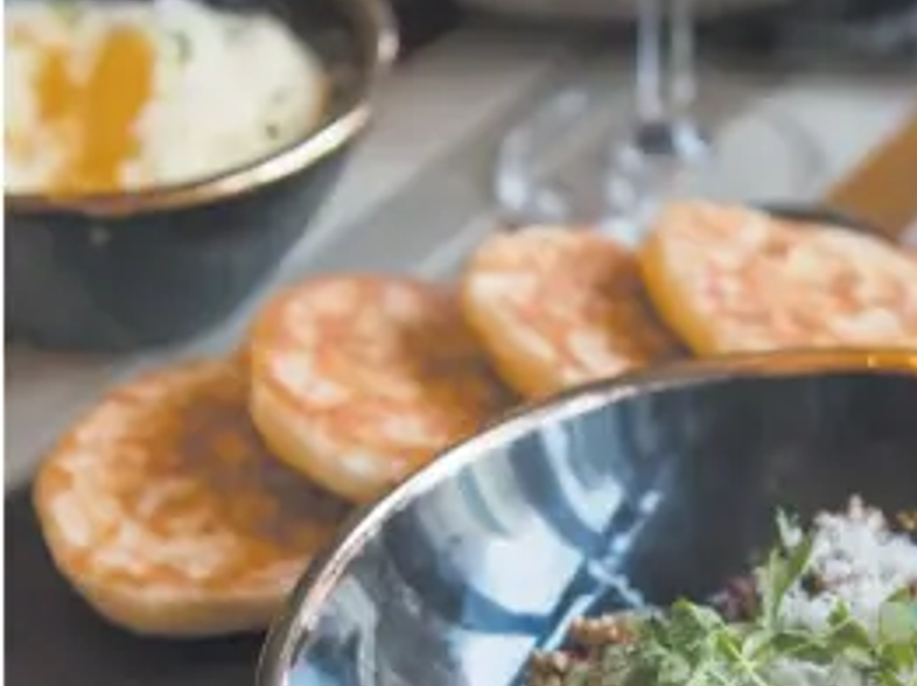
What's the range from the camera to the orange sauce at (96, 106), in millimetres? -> 810 millimetres
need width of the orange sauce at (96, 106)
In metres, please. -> 0.022 metres
